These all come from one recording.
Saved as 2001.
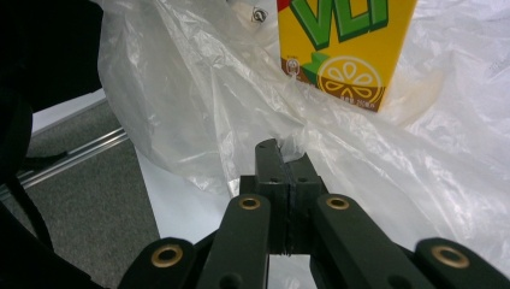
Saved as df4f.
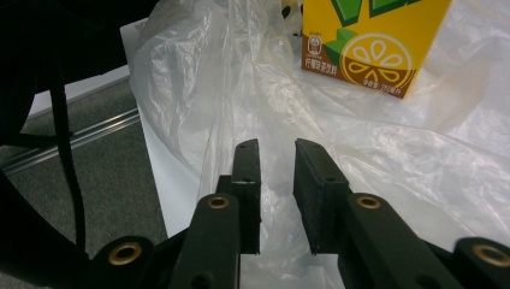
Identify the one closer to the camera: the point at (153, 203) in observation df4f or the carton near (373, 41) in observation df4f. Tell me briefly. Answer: Should be the carton near (373, 41) in observation df4f.
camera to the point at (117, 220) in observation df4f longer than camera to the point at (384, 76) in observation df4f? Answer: yep
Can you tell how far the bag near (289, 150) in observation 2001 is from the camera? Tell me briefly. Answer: Estimated at 3.9 inches.
